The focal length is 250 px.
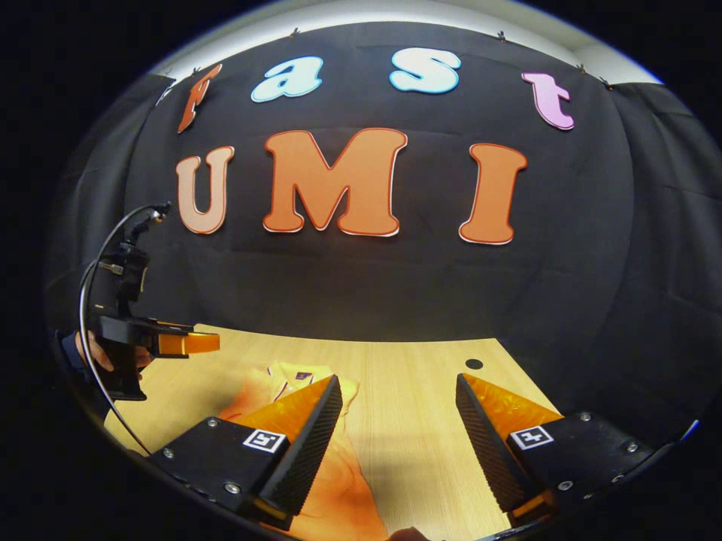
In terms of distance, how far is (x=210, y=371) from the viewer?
0.510 meters

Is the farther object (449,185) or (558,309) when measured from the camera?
(558,309)

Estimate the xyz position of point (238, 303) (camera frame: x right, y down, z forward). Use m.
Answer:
(-0.412, 0.120, 0.723)

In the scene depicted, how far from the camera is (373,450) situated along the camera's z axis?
31.7 centimetres

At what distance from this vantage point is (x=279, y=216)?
23.22 inches

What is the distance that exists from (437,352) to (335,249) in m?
0.449

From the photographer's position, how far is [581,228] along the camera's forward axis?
509 mm

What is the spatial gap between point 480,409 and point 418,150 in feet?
1.896

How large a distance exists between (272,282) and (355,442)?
522 millimetres

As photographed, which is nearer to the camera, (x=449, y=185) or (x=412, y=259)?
(x=449, y=185)

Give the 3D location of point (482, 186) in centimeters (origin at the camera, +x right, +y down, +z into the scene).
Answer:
(29.4, -24.1, 51.3)

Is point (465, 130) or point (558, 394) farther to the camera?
point (558, 394)

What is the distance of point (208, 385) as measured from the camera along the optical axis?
0.455 metres

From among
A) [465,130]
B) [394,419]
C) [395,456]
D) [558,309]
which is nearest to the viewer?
[395,456]

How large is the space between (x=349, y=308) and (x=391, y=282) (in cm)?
15.2

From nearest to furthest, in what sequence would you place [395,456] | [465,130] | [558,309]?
[395,456] → [465,130] → [558,309]

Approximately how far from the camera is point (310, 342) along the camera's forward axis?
0.725 metres

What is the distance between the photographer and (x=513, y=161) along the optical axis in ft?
1.547

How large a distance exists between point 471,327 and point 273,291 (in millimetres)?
630

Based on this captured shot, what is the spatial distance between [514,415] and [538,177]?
678mm

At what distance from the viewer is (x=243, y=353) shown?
62.6 centimetres

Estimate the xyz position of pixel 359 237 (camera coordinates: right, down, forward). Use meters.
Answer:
(-0.004, -0.095, 0.600)

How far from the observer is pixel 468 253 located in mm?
591
